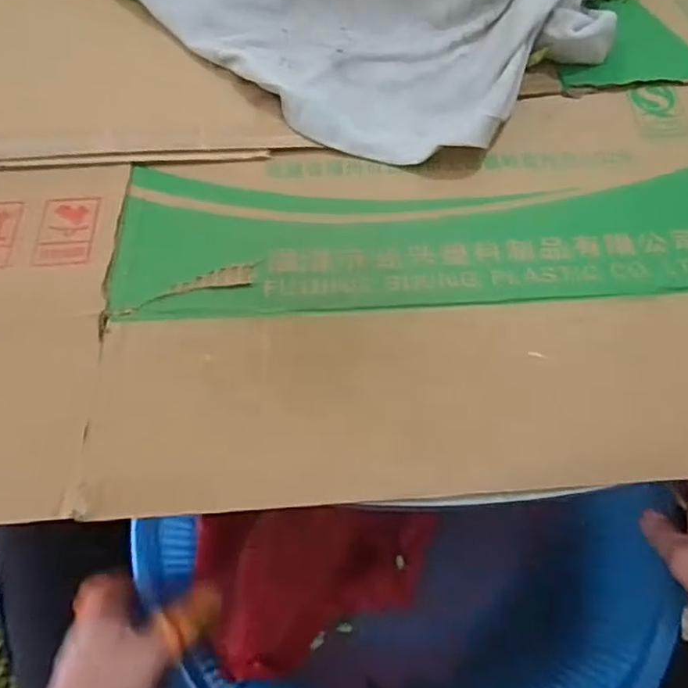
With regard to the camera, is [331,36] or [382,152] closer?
[382,152]

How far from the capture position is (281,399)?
1.227ft

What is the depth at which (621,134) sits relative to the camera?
0.446 m

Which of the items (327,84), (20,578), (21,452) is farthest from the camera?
(20,578)

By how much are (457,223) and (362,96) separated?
136mm

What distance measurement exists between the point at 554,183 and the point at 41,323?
0.364 meters

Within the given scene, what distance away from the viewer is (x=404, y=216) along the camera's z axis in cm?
41.8

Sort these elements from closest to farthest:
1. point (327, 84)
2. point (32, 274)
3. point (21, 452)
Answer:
point (21, 452)
point (32, 274)
point (327, 84)

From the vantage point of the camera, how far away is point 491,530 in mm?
591

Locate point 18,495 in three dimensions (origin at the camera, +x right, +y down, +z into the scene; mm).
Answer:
(-176, 79, 362)

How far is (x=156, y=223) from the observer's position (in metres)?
0.419

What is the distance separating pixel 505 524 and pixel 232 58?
1.567 feet

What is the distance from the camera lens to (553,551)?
55.2 centimetres

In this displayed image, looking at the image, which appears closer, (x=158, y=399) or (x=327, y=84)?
(x=158, y=399)

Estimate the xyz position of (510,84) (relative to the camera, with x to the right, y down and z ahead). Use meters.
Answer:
(0.128, -0.199, 0.427)

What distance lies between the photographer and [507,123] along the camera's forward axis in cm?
44.6

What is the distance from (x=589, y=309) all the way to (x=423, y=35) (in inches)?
10.87

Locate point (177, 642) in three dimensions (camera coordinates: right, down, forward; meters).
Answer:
(-0.102, 0.183, 0.425)

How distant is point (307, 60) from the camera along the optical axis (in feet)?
1.532

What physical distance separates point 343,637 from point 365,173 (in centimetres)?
41.2

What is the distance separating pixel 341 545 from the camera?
0.562 metres

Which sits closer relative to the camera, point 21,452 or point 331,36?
point 21,452

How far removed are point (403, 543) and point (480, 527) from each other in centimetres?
7.4
